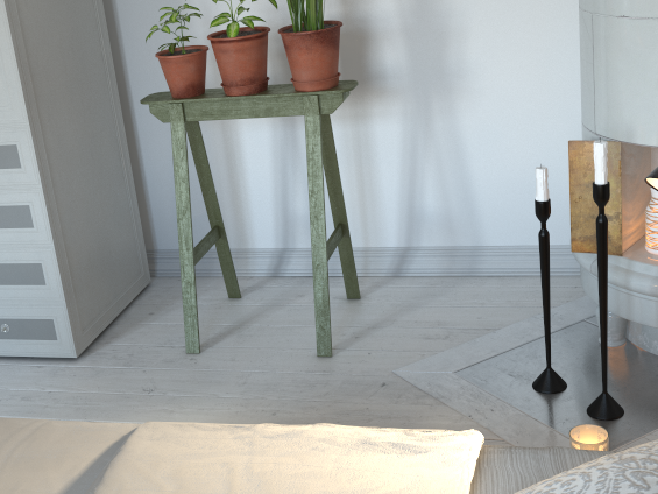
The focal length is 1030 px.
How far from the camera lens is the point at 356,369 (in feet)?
9.88

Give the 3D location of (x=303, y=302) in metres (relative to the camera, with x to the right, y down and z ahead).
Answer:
(-0.09, 0.19, 3.50)

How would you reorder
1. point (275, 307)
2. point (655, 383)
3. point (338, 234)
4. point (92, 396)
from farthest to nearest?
point (275, 307) → point (338, 234) → point (92, 396) → point (655, 383)

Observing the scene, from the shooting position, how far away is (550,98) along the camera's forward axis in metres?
3.34

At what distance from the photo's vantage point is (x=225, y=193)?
3.73 m

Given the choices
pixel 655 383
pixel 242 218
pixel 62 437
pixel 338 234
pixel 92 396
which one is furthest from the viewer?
pixel 242 218

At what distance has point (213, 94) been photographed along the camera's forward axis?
3.08m

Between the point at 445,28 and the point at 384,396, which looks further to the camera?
the point at 445,28

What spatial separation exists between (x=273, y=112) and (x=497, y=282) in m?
1.00

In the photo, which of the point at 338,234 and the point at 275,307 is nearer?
the point at 338,234

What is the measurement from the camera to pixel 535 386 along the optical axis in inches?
110

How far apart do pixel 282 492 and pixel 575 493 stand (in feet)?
1.45

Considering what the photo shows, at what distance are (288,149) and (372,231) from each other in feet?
1.35

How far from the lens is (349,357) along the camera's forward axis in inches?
122

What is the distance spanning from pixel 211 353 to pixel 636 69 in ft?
4.90

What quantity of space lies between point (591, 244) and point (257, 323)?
1.12 meters

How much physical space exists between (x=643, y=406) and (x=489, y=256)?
0.99m

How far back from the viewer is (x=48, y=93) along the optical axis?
3085 mm

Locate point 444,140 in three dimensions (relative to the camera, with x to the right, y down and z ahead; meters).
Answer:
(0.38, -0.36, 3.47)

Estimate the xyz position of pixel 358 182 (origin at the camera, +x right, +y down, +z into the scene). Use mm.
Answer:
(100, -225, 3599)

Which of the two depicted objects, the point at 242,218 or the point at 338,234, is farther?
the point at 242,218

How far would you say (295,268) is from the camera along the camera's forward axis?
3.73 m

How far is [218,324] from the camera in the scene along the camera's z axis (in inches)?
134
